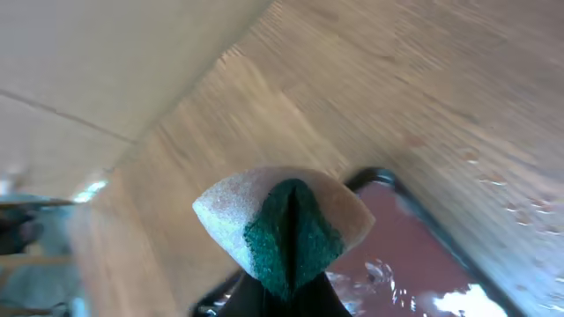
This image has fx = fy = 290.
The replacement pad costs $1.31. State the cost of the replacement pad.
$1.31
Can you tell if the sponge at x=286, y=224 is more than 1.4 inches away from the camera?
yes
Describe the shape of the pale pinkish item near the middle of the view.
It is rounded along the top and pinched in towards the bottom.
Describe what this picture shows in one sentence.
A dark gripper holds a pinkish, sponge-like piece with a dark green middle above a dark-rimmed, reddish tray-like object on a brown wood-look surface.
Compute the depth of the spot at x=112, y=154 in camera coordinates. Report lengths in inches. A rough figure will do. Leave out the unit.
19
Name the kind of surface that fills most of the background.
It is a brown surface that looks like wood.
